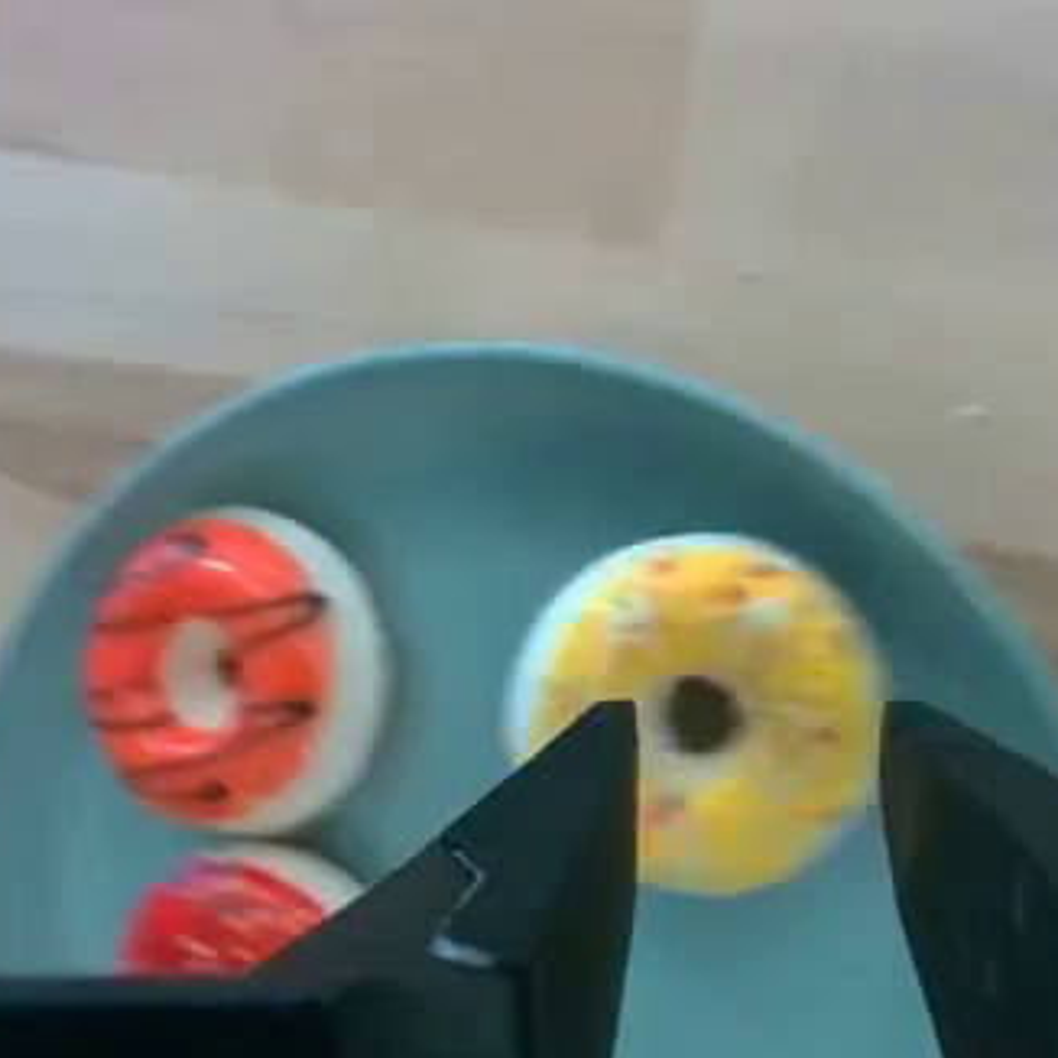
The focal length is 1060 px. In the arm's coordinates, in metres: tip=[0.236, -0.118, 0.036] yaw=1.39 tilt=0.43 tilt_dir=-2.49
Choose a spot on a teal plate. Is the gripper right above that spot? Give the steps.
Teal plate: pixel (478, 459)
Going straight down, the gripper lands at: (827, 712)
Error right in the image ~ -0.055 m
Error up in the image ~ 0.033 m
Image right, in the arm's axes = (cos(yaw), sin(yaw)) = (cos(1.39), sin(1.39)) = (0.180, 0.984)
Image up, in the arm's axes = (-sin(yaw), cos(yaw)) = (-0.984, 0.180)
Move = error right * image right + error up * image up = -0.055 * (0.180, 0.984) + 0.033 * (-0.984, 0.180) = (-0.042, -0.048) m
New position = tip + move = (0.236, -0.118) + (-0.042, -0.048) = (0.194, -0.166) m
Distance to move = sqrt((-0.042)**2 + (-0.048)**2) = 0.064 m
Lined up (within 0.02 m)? 0.064 >= 0.02, so no
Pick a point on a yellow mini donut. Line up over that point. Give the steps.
Yellow mini donut: pixel (702, 631)
Going straight down, the gripper lands at: (827, 712)
Error right in the image ~ -0.015 m
Error up in the image ~ 0.010 m
Image right, in the arm's axes = (cos(yaw), sin(yaw)) = (cos(1.39), sin(1.39)) = (0.180, 0.984)
Image up, in the arm's axes = (-sin(yaw), cos(yaw)) = (-0.984, 0.180)
Move = error right * image right + error up * image up = -0.015 * (0.180, 0.984) + 0.010 * (-0.984, 0.180) = (-0.013, -0.013) m
New position = tip + move = (0.236, -0.118) + (-0.013, -0.013) = (0.223, -0.131) m
Distance to move = sqrt((-0.013)**2 + (-0.013)**2) = 0.018 m
Lined up already (within 0.02 m)? 0.018 < 0.02, so yes
